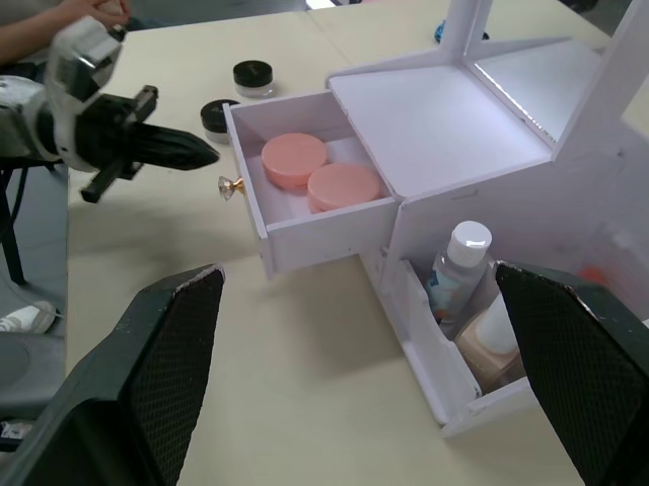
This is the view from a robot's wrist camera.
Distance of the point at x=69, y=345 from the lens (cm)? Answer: 30.5
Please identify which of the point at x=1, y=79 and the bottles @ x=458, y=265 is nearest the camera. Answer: bottles @ x=458, y=265
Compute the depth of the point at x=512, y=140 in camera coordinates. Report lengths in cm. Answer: 28.4
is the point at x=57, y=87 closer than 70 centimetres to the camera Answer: yep
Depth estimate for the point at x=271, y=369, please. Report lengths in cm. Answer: 29.9
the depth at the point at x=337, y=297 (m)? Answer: 0.341
